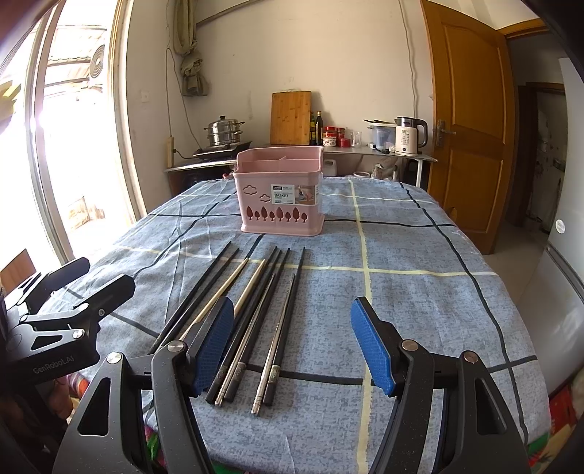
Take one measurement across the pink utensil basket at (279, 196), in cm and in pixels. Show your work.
Real span ≈ 13.9 cm
Opposite edges: (236, 192), (319, 190)
Apparent span = √((319 - 236)² + (192 - 190)²) = 83 px
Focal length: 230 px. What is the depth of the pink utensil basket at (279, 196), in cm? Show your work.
Depth = focal length · real span / apparent span = 230 · 13.9 / 83 = 38.5 cm
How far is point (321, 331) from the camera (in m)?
0.21
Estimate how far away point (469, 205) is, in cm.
123.9
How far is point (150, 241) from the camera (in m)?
0.39
